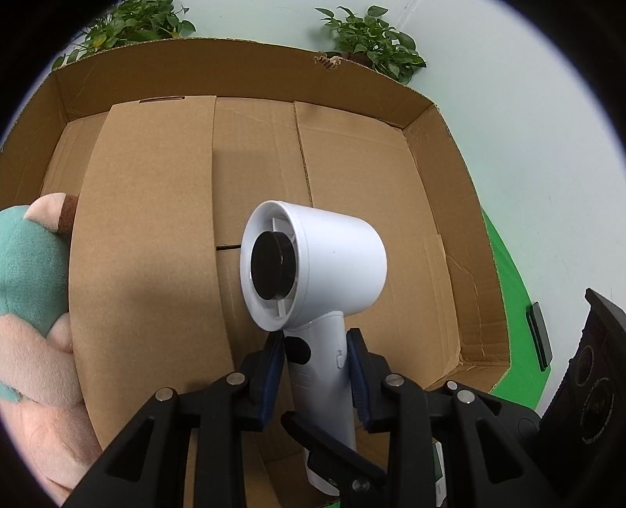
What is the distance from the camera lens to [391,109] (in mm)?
266

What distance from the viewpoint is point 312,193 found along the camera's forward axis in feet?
0.710

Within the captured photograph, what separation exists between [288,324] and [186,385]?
0.177ft

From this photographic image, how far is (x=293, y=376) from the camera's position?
10.9cm

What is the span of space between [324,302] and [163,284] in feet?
0.236

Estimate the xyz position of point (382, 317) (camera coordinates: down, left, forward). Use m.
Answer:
(0.045, -0.061, 0.219)

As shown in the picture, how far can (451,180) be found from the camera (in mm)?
260

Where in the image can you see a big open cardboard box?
[243, 59]

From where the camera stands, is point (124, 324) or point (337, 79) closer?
point (124, 324)

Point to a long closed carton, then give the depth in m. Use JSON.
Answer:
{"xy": [149, 235], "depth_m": 0.090}

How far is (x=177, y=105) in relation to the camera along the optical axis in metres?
0.109

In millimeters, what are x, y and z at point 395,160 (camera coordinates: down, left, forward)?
(-144, -102, 281)

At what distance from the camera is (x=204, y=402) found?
0.213ft

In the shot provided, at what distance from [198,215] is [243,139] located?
13.9cm

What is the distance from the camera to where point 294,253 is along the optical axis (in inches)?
4.06

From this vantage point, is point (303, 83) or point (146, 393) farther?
point (303, 83)

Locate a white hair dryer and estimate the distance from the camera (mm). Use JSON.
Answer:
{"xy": [313, 266], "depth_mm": 97}

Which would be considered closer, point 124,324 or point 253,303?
point 124,324

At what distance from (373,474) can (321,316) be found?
71 mm

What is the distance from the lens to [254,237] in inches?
5.01
